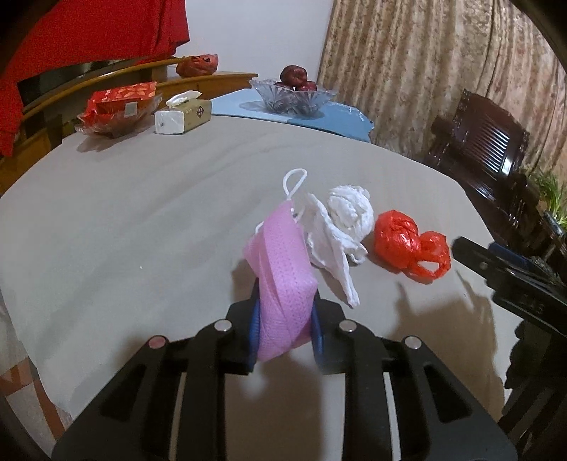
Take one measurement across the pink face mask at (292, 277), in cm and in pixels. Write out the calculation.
True size ≈ 2.6 cm
Endpoints: (258, 282), (314, 275)
Apparent size = √((314 - 258)² + (282 - 275)²) = 56 px
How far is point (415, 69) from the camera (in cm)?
132.1
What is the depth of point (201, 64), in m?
0.903
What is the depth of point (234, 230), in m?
0.208
